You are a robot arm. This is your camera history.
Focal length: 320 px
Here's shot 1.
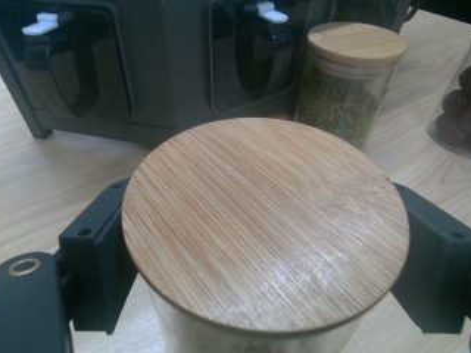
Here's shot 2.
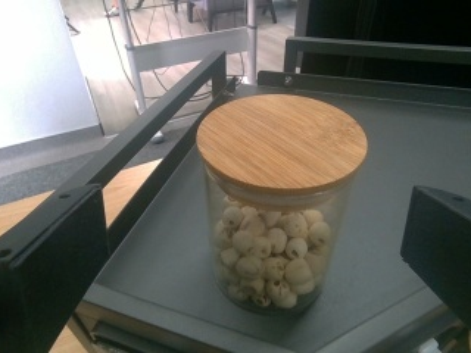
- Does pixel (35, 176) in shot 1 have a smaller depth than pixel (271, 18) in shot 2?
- yes
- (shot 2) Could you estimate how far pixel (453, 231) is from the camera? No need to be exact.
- 3 in
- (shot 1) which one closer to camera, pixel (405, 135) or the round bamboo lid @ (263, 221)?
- the round bamboo lid @ (263, 221)
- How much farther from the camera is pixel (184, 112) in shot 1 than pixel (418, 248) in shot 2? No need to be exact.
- 4 in
